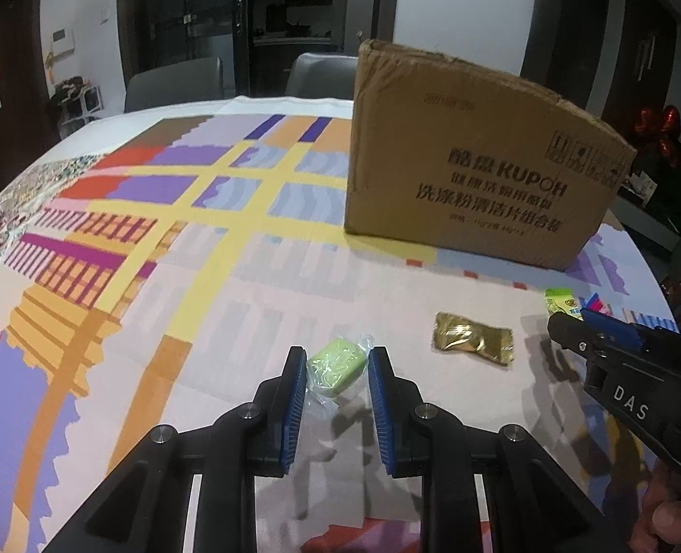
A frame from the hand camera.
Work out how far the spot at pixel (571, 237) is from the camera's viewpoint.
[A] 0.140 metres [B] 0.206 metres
[B] 0.206 metres
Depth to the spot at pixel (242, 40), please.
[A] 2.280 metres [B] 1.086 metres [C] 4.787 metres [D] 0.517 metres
[B] 1.086 metres
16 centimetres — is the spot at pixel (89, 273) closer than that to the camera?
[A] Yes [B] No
[B] No
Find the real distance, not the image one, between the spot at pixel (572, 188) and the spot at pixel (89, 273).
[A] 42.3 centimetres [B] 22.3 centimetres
[A] 42.3 centimetres
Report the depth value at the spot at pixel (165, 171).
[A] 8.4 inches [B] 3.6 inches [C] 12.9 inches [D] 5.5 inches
[C] 12.9 inches
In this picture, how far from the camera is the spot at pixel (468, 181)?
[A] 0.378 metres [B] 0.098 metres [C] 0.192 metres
[C] 0.192 metres
